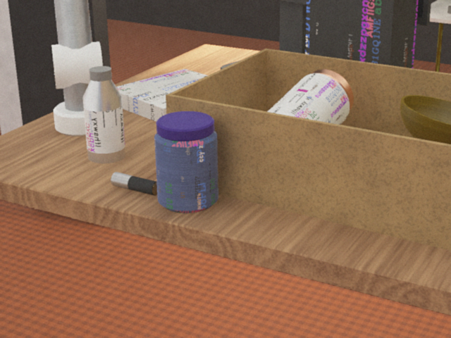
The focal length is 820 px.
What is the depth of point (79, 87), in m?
1.227
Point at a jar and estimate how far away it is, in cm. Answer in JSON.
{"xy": [186, 161], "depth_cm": 95.9}
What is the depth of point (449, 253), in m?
0.890
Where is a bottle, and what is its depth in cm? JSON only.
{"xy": [103, 117], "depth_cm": 111.5}
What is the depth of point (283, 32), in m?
1.517
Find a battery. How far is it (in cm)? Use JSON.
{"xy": [134, 183], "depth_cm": 104.2}
